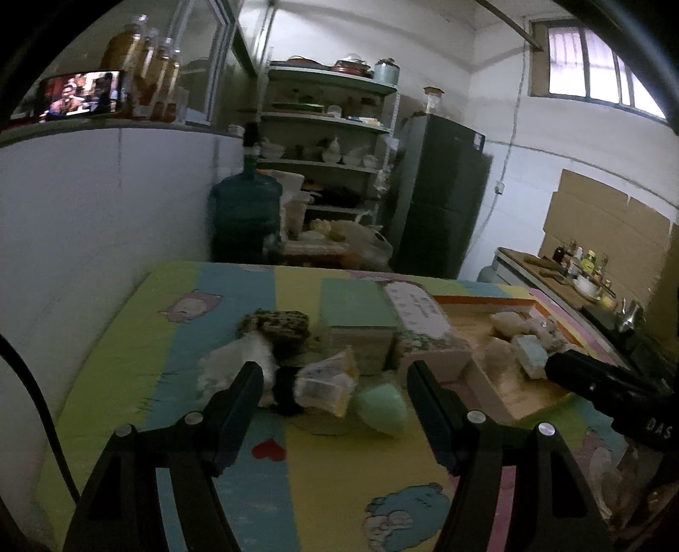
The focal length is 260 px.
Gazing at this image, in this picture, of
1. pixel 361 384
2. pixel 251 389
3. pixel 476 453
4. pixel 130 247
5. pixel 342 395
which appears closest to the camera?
pixel 476 453

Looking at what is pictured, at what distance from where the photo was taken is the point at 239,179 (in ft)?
2.74

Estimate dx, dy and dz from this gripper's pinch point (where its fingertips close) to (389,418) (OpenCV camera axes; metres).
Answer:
(0.042, 0.065, 0.063)

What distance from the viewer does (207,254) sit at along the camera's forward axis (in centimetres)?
85.8

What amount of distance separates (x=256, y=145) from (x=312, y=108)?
3.502ft

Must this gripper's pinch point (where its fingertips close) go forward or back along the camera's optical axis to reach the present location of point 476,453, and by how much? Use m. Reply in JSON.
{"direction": "back", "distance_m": 0.074}

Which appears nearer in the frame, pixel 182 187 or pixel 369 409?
pixel 369 409

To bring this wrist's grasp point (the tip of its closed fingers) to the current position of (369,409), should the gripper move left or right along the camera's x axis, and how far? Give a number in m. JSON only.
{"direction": "right", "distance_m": 0.026}

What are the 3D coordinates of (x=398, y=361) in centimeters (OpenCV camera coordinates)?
(5.8, 6.3, 24.0)

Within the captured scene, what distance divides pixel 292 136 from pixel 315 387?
2077 millimetres

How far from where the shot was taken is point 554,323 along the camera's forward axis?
12.67 inches

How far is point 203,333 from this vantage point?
0.28 meters

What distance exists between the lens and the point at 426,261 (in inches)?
83.93

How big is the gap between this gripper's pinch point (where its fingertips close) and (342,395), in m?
0.07

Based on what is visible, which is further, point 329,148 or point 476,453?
point 329,148

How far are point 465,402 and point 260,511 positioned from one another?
22.7 cm

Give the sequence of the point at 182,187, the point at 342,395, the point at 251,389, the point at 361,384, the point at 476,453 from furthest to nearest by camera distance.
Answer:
the point at 182,187 → the point at 361,384 → the point at 342,395 → the point at 251,389 → the point at 476,453

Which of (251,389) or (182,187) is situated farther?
(182,187)

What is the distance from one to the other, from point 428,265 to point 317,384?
214.8 centimetres

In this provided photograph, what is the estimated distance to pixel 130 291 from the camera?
33.6cm

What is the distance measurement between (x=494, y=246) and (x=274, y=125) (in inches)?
79.89

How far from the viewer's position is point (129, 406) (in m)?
0.17

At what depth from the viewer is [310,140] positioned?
1.79 m

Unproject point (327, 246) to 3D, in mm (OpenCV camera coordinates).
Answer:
(-42, -200, 1037)

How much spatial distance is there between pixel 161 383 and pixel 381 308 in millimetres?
241

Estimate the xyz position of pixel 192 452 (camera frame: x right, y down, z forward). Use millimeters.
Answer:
(-42, 45, 56)

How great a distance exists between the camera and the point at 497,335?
1.182 feet
